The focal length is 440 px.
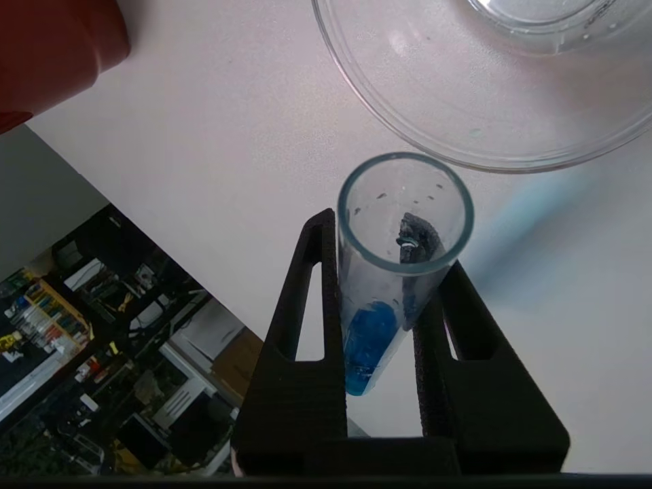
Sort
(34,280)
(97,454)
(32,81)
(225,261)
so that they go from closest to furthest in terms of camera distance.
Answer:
(32,81), (225,261), (34,280), (97,454)

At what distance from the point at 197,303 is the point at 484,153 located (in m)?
2.65

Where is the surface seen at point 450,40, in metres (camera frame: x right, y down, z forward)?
(0.040, -0.066, 0.140)

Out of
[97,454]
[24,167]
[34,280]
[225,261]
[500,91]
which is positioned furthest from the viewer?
[97,454]

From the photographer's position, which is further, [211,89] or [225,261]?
[225,261]

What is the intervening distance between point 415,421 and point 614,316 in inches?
9.06

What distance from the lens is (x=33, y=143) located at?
0.61 meters

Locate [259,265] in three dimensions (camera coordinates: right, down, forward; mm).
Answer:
(-52, 17, 350)

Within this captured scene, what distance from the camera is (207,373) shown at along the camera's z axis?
258.7 cm

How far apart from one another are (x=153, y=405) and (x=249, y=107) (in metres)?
2.80

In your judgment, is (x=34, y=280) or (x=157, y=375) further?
(x=157, y=375)

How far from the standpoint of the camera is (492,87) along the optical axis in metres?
0.14

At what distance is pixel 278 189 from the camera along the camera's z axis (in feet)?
0.86

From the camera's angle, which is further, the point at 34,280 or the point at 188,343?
the point at 188,343

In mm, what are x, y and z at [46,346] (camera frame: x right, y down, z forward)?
(-1238, 450, 1952)

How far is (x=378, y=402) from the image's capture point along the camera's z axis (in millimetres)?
385

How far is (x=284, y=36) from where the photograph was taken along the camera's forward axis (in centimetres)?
18.3

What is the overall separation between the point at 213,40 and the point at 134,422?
269.1cm

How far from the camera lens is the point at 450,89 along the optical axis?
0.14m

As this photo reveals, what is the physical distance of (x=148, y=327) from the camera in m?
2.03

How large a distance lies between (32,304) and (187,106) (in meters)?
2.14

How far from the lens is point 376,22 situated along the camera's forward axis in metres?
0.13

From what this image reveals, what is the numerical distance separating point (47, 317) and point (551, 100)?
2300mm
